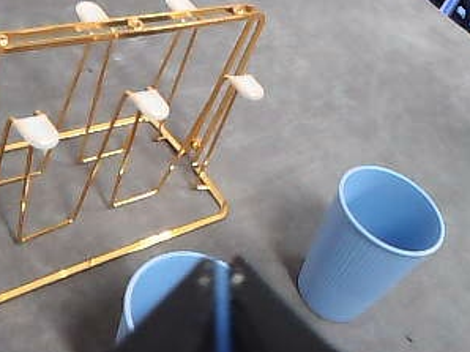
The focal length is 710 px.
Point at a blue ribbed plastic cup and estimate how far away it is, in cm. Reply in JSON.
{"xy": [384, 223], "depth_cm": 55.6}
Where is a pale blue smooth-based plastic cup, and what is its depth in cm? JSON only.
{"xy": [166, 270], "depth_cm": 41.2}
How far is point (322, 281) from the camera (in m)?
0.543
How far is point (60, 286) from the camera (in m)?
0.500
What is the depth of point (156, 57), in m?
0.738
